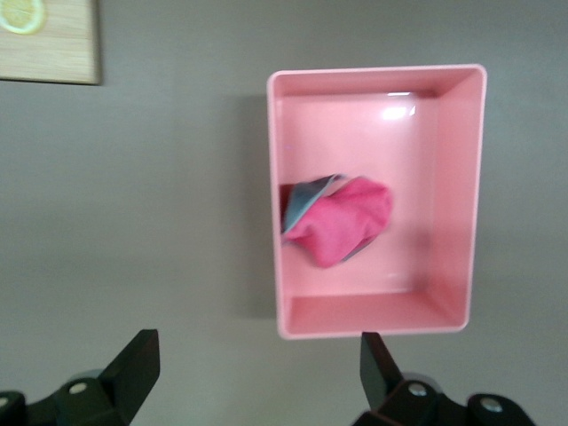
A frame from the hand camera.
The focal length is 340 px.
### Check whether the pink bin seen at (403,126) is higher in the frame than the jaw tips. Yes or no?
yes

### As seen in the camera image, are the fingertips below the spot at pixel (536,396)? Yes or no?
no

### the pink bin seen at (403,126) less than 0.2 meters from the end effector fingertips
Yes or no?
no

